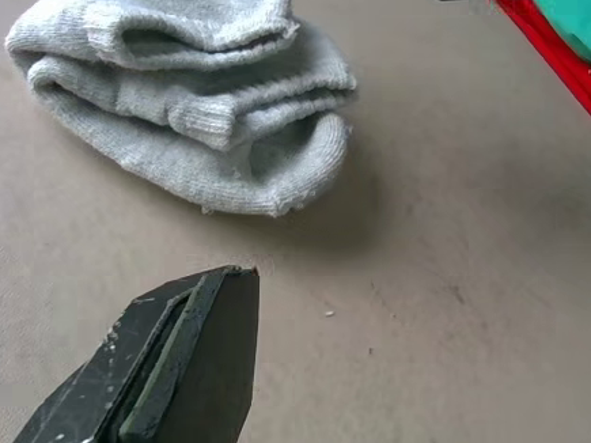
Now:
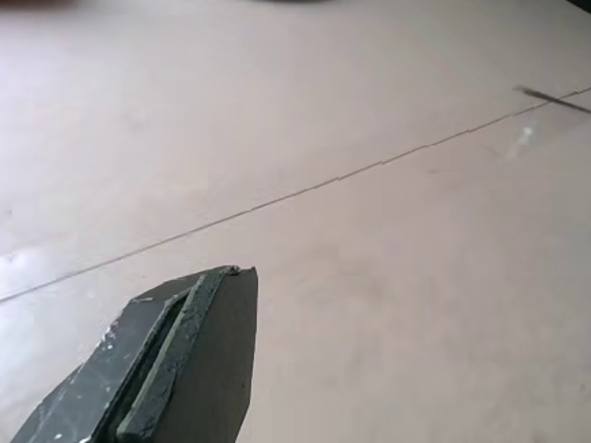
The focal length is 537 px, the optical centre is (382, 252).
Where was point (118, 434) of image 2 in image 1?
on the gripper
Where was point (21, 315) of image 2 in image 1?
out of view
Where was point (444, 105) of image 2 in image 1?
out of view
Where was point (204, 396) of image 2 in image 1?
on the gripper
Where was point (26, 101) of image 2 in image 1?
out of view
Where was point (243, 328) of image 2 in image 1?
on the gripper
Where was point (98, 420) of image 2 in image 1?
on the gripper
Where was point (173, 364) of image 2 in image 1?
on the gripper
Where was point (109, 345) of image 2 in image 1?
on the gripper
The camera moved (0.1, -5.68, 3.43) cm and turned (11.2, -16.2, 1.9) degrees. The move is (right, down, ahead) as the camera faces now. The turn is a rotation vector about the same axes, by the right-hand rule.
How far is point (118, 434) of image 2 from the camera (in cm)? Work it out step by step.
Match in image 1: it moves with the camera, so can't triangulate
Depth by eye ≈ 5.7 cm
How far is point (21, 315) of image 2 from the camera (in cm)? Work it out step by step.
Match in image 1: out of view, so can't triangulate
Depth by eye ≈ 17.1 cm
